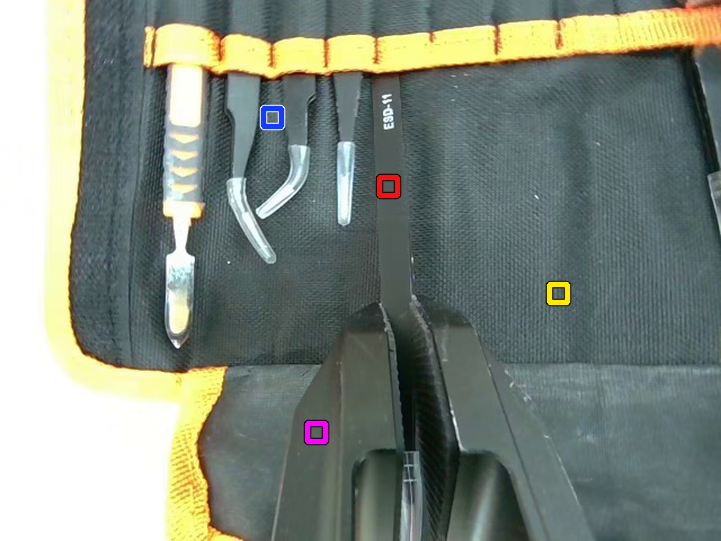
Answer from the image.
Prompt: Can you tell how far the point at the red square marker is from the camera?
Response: Approx. 103 millimeters.

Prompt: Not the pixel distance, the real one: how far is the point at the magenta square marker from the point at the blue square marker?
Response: Approx. 86 millimeters.

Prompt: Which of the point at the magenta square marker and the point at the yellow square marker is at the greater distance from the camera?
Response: The point at the yellow square marker.

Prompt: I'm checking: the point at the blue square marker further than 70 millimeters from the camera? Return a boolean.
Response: True

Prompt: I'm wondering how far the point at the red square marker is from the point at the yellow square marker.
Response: Approx. 50 millimeters.

